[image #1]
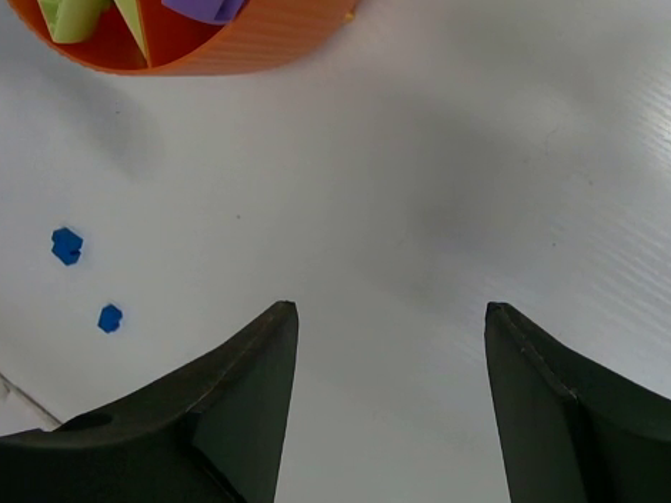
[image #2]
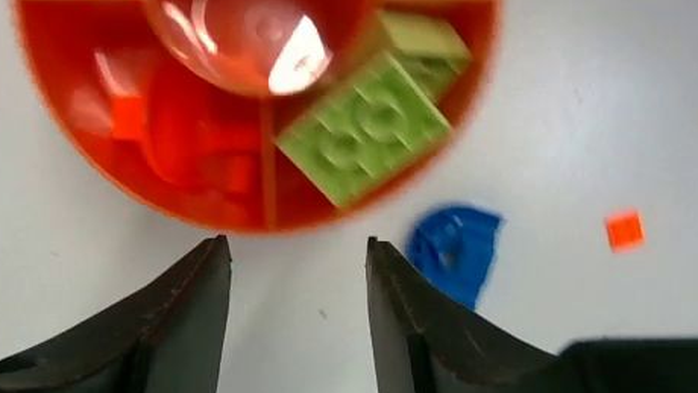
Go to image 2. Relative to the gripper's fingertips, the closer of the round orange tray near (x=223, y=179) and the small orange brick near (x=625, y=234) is the round orange tray.
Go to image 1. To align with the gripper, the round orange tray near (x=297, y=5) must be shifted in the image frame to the right.
